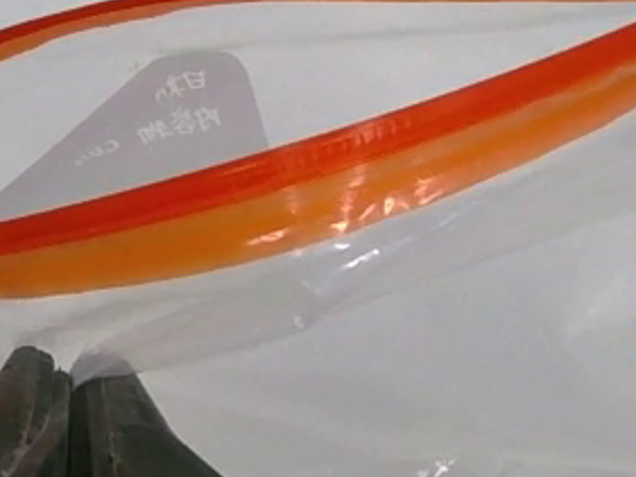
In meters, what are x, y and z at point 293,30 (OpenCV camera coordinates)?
(-0.013, -0.093, 0.446)

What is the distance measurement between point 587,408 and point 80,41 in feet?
0.822

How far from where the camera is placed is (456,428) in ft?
1.247

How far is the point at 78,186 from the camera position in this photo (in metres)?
0.382

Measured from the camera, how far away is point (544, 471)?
383mm

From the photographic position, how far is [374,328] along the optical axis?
0.385m

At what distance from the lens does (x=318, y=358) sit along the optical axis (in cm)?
37.4

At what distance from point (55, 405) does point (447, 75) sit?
0.356 m

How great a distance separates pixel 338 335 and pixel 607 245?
0.123 meters

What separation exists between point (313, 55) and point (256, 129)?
0.052 meters

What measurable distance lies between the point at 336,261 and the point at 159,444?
0.932 feet

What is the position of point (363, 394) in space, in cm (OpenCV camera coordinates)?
(1.5, 5.8, 37.4)

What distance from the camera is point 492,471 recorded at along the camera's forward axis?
1.239 feet

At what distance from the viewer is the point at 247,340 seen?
36.7 centimetres

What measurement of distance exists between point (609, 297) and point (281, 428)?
0.476 feet

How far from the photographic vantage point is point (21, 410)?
0.109 m

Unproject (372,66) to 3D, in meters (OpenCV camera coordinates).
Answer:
(0.021, -0.075, 0.442)

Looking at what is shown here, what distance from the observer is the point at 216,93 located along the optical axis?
41.6 centimetres
